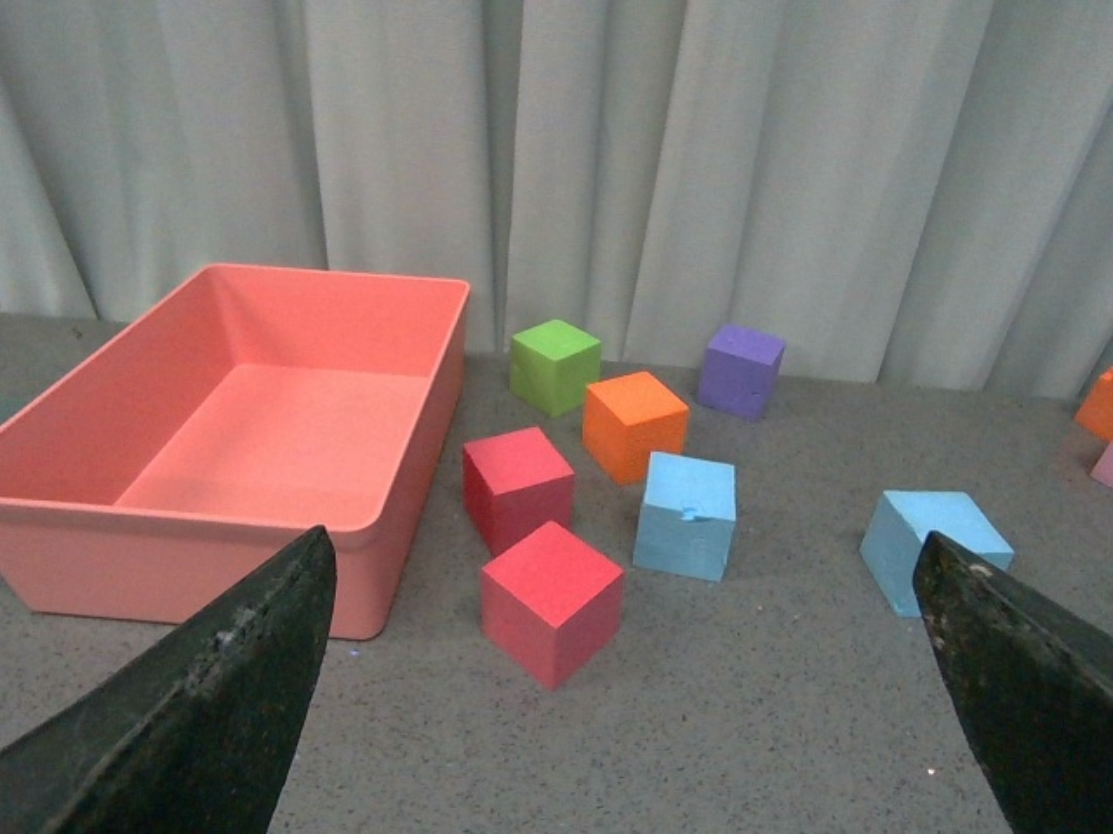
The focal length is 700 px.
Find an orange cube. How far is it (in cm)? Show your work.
Position in the image: (635, 417)
Opposite edges: (589, 451), (672, 391)
Apparent size = √((672 - 589)² + (451 - 391)²) = 102 px
Actual size ≈ 8.5 cm
Distance = focal length × actual size / apparent size = 700 × 8.5 / 102 = 58.3 cm
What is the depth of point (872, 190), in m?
0.606
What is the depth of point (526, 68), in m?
0.563
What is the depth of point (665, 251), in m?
0.652
